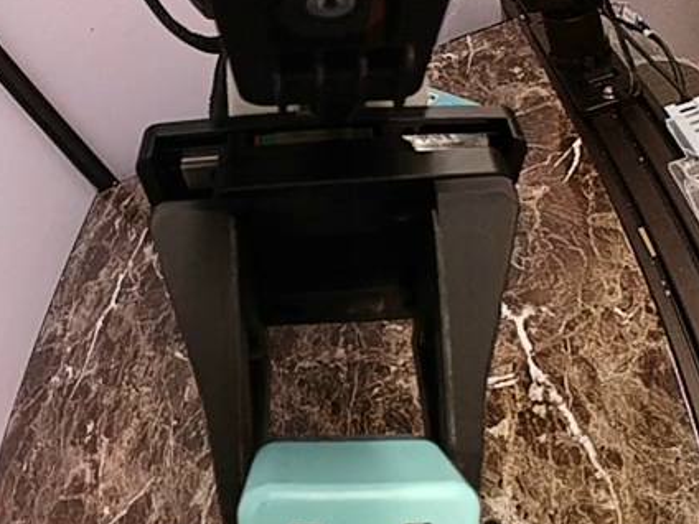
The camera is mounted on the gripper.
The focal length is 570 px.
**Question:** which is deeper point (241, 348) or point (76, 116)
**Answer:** point (76, 116)

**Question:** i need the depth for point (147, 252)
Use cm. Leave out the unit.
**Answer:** 68.7

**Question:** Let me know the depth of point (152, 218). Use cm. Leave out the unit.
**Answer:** 12.4

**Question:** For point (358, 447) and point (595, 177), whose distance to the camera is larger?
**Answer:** point (595, 177)

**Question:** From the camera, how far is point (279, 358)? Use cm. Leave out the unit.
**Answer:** 48.1

